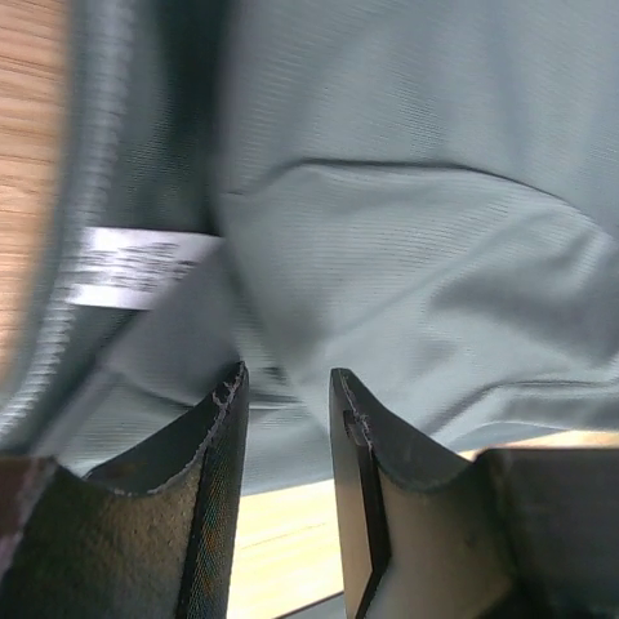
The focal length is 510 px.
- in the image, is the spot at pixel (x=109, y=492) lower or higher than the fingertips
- Lower
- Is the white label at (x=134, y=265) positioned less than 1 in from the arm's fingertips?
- Nope
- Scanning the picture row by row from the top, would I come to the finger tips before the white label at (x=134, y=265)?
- Nope
